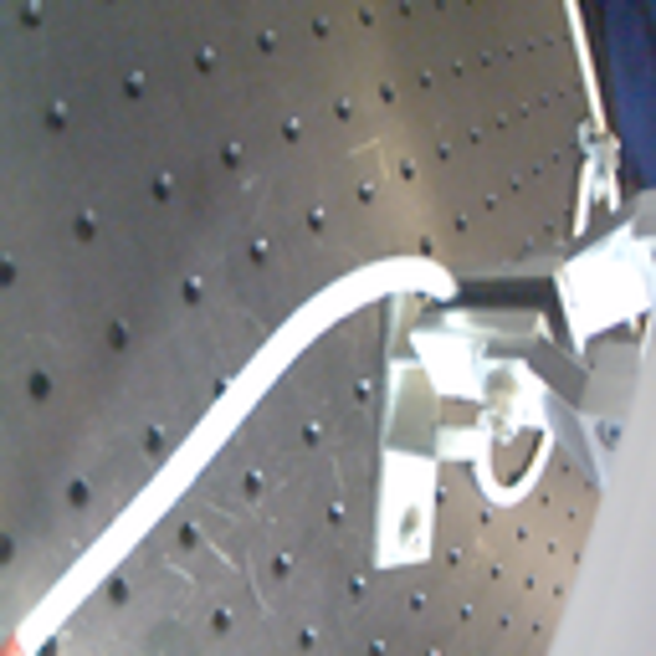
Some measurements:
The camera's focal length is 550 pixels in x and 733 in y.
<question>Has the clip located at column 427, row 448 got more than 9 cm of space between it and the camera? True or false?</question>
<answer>True</answer>
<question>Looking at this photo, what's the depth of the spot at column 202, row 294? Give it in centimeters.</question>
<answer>~16.8 cm</answer>
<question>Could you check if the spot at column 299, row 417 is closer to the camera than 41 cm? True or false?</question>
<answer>True</answer>
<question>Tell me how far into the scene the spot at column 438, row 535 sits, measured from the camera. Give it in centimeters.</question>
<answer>~22.9 cm</answer>
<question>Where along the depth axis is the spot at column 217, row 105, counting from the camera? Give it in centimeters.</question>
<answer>~17.3 cm</answer>
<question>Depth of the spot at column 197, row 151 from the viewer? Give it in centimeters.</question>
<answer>~16.8 cm</answer>
